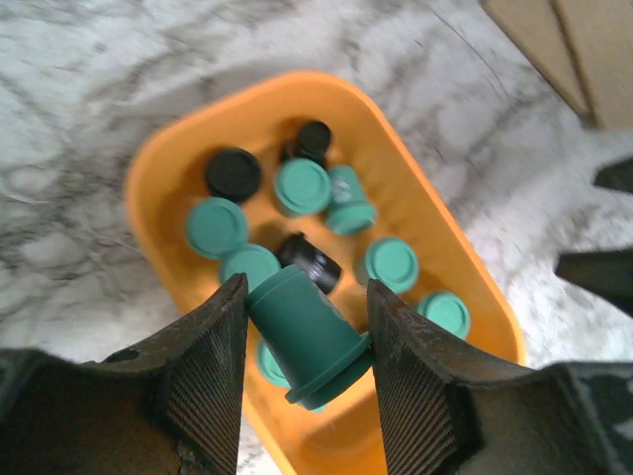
nearest to cam (the spot at (414, 442)|the spot at (210, 73)) = spot at (414, 442)
nearest to cam (the spot at (266, 100)|the spot at (575, 312)) = spot at (266, 100)
nearest to cam (the spot at (298, 432)|the spot at (175, 133)) = spot at (175, 133)
the spot at (511, 295) depth (from camera) (inches) = 12.6
